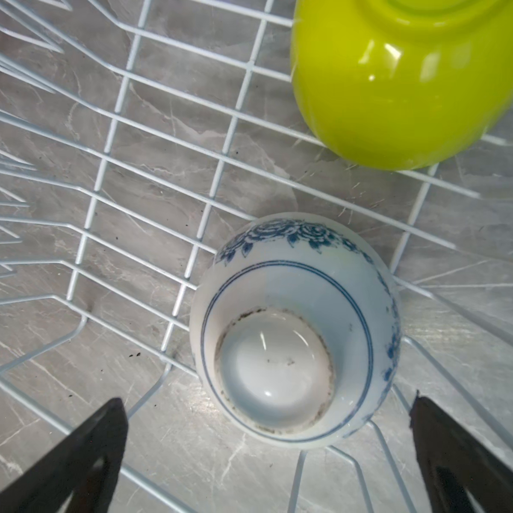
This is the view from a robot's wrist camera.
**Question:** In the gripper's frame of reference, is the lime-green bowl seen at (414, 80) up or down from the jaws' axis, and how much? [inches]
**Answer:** 3.6 inches up

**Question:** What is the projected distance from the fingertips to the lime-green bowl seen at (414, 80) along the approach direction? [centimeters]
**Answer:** about 5.5 centimeters

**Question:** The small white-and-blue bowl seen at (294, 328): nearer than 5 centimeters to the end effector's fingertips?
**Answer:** yes

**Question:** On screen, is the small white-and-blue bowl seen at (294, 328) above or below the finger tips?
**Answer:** above

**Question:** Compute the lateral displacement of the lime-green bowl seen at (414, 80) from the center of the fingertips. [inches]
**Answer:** 2.1 inches right

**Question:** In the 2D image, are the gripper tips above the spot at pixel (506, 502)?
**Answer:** yes

